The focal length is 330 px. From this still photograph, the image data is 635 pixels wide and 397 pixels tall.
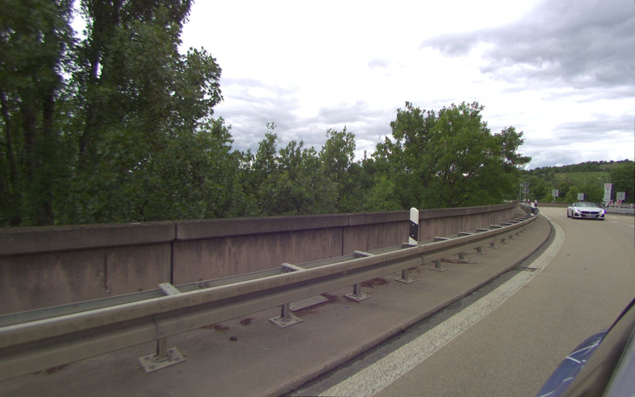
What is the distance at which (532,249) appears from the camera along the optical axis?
9.11 meters

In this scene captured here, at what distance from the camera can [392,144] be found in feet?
73.7

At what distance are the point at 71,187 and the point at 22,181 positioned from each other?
155cm

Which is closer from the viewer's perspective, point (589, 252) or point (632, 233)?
point (589, 252)

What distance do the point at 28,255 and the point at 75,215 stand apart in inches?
90.2

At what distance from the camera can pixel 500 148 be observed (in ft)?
71.5

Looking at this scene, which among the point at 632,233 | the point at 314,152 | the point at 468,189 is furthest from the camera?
the point at 468,189

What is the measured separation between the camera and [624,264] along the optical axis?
7.52 m

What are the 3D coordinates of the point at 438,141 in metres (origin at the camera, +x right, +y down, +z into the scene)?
(8.11, -3.34, 21.36)

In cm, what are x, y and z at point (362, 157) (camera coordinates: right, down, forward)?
(399, -287, 2654)

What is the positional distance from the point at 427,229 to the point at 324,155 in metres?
14.9

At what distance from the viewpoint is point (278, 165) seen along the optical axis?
16953mm

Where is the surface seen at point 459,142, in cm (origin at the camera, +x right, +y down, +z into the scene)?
(825, -285, 1852)

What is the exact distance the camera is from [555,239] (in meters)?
12.0

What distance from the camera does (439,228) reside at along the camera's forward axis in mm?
8791

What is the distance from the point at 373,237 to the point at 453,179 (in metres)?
20.3

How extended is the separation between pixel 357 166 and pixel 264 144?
662 centimetres

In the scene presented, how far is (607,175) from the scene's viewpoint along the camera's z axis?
47.8 m

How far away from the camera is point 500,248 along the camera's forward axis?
8977mm

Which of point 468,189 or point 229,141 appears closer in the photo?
point 229,141

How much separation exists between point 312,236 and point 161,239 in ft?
7.79

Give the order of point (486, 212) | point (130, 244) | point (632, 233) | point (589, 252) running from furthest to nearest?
point (632, 233) > point (486, 212) > point (589, 252) > point (130, 244)
